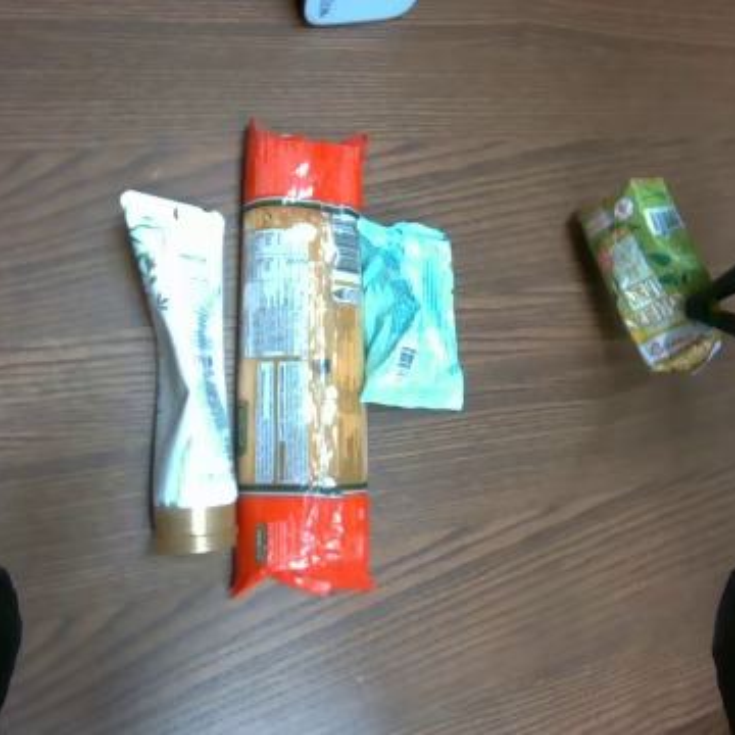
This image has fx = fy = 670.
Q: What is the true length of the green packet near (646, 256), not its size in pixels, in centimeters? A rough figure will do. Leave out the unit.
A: 14
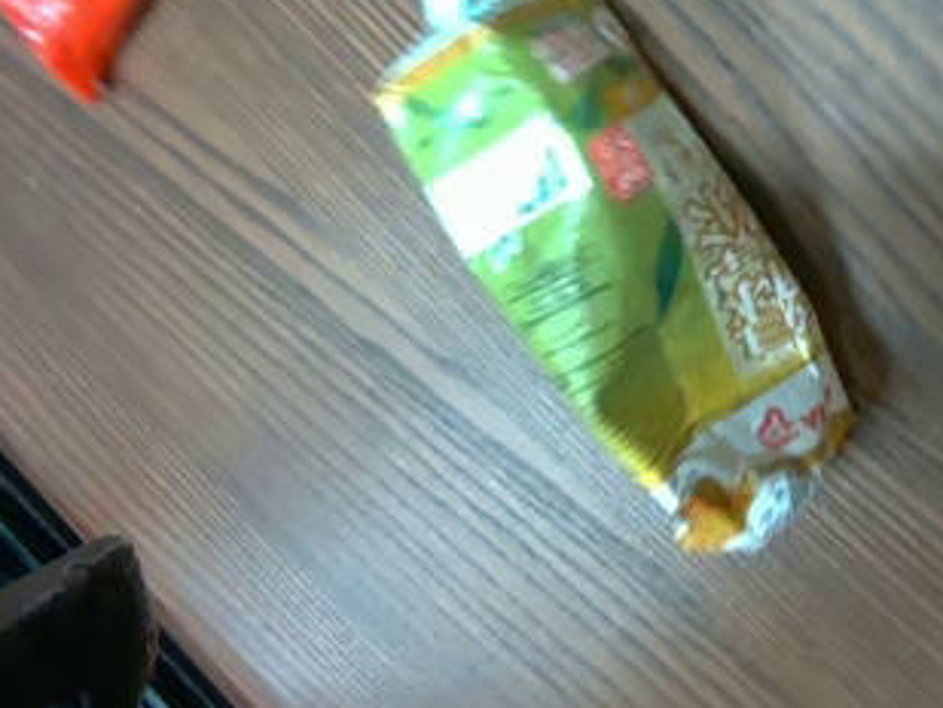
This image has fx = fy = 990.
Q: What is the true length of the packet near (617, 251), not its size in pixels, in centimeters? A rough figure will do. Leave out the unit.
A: 13
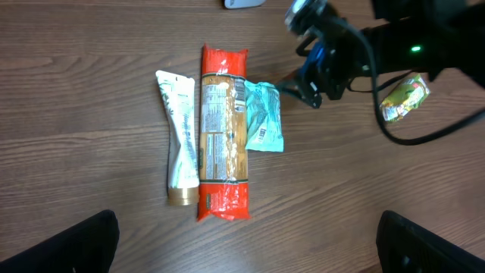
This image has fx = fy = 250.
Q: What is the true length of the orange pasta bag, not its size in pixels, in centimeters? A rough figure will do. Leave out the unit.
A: 28
